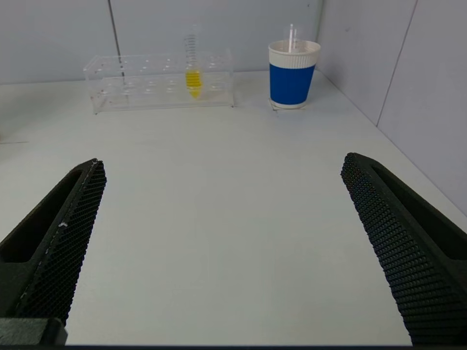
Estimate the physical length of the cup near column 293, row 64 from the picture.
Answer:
4.0 inches.
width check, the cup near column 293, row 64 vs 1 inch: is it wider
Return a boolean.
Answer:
True
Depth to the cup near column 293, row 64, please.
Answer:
18.1 inches.
